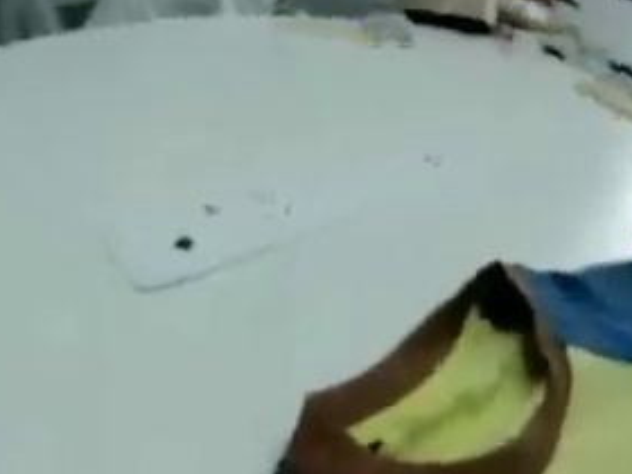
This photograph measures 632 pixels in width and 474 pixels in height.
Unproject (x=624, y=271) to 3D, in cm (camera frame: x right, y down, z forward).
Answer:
(22.3, 1.3, 29.7)

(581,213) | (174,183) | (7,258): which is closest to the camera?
(7,258)

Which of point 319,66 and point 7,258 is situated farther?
point 319,66

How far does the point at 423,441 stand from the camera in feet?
0.525

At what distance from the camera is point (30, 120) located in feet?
1.202

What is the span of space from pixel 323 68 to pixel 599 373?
19.28 inches

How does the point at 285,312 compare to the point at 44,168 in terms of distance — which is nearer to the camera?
the point at 285,312

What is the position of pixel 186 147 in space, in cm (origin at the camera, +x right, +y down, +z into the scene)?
(-9.3, -6.8, 34.1)

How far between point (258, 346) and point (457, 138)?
34.2 centimetres

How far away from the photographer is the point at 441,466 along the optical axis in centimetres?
14.9

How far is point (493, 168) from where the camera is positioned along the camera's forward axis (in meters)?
0.415

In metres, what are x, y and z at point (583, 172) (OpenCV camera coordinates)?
(0.303, -0.087, 0.488)

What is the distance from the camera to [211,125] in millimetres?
382

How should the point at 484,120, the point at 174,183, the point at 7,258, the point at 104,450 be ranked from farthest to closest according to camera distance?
1. the point at 484,120
2. the point at 174,183
3. the point at 7,258
4. the point at 104,450

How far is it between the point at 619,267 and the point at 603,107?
0.864 metres

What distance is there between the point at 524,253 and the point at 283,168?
174mm

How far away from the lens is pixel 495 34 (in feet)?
4.515

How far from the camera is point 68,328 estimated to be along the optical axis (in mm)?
187

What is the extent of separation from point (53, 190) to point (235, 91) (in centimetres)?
23.6

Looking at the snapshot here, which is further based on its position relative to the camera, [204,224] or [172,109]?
[172,109]

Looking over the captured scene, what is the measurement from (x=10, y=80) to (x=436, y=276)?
516mm

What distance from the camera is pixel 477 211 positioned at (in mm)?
337

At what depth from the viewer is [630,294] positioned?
0.275m
